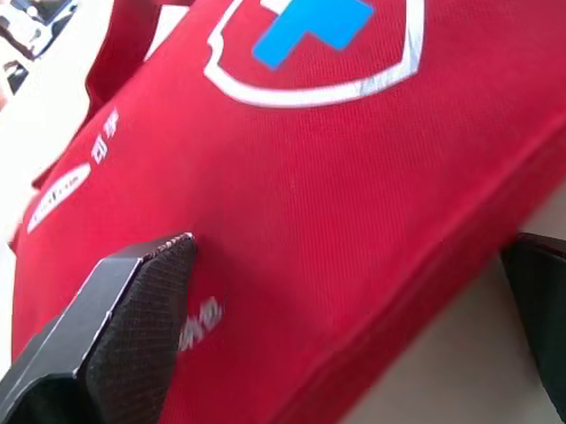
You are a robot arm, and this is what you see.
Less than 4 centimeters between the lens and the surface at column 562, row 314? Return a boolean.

False

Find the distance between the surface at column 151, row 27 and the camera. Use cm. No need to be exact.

24 centimeters.

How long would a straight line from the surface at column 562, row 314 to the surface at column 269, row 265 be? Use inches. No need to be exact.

2 inches.

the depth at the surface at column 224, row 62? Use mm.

130 millimeters.

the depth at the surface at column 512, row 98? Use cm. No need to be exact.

7 centimeters.

